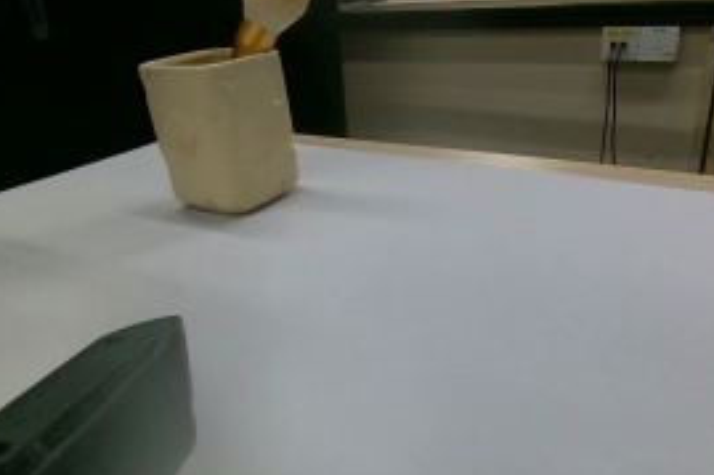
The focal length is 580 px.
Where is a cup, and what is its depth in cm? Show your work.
Position in the image: (218, 107)
Endpoints: (161, 144), (291, 118)
Span in the image = √((291 - 161)² + (144 - 118)²) = 133 px
Real span ≈ 9.6 cm
Depth = focal length × real span / span in the image = 580 × 9.6 / 133 = 41.9 cm
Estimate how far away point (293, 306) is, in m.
0.309
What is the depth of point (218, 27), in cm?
104.3
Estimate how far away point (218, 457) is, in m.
0.214
